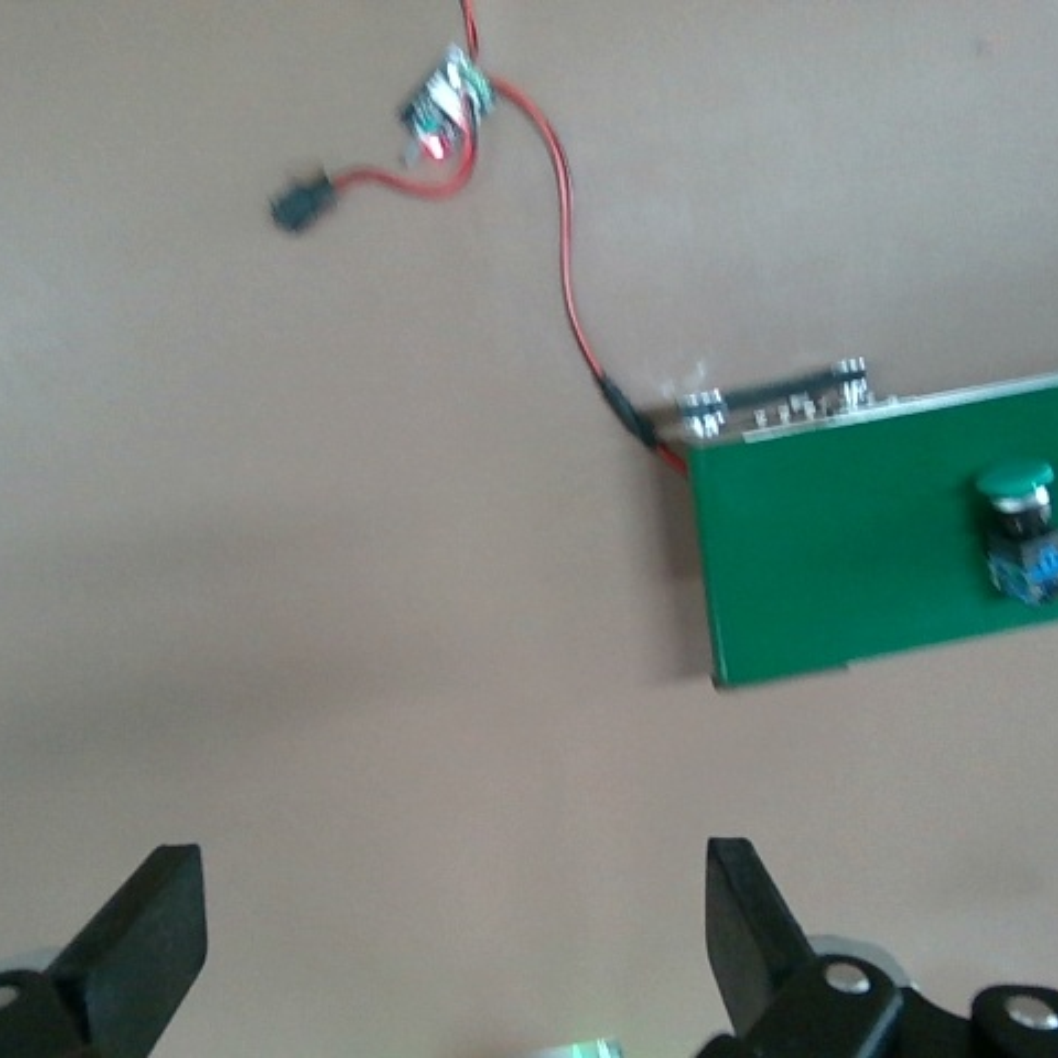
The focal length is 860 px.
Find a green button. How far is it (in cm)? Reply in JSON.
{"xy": [1015, 479], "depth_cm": 49.1}
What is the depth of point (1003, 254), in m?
0.537
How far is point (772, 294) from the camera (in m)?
0.534
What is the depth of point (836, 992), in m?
0.102
